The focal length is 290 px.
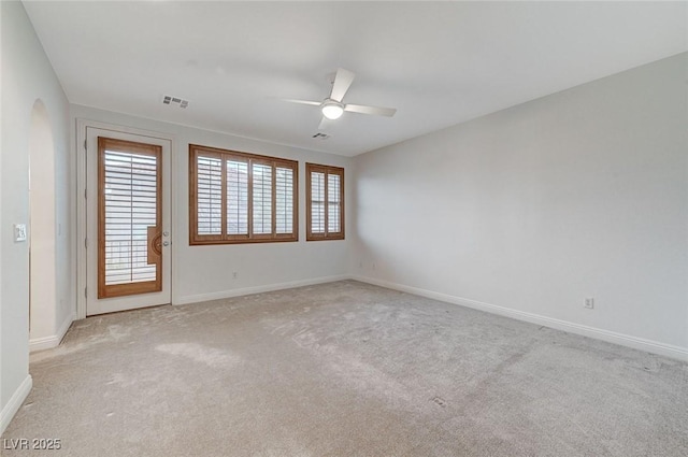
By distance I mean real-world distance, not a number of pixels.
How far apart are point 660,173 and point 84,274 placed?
21.2ft

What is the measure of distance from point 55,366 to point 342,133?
4325mm

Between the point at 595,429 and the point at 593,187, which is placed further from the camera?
the point at 593,187

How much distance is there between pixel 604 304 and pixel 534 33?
9.08 ft

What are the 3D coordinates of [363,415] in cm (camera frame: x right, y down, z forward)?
(13, 119, 184)

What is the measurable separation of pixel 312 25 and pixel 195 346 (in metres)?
3.07

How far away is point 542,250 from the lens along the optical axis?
3527mm

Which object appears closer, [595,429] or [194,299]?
[595,429]

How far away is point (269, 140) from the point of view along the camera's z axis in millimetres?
5148

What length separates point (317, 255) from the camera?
19.4 ft

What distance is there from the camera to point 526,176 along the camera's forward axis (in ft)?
12.0

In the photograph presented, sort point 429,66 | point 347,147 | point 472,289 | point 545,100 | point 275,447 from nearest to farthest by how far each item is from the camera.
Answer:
point 275,447 < point 429,66 < point 545,100 < point 472,289 < point 347,147

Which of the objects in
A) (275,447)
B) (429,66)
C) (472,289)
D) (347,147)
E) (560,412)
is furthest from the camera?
(347,147)

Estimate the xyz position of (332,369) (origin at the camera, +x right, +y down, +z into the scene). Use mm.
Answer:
(-95, 1185, 2430)

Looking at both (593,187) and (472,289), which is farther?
(472,289)

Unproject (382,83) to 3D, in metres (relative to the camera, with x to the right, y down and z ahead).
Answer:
(0.41, -1.56, 3.11)

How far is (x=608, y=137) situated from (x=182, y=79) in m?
4.50

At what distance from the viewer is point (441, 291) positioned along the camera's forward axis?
15.2 ft

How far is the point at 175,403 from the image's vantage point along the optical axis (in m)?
1.95

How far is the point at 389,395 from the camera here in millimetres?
2059

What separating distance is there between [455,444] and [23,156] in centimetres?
338

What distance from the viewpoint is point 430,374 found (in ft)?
7.72

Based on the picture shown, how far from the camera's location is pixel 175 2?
6.56 ft
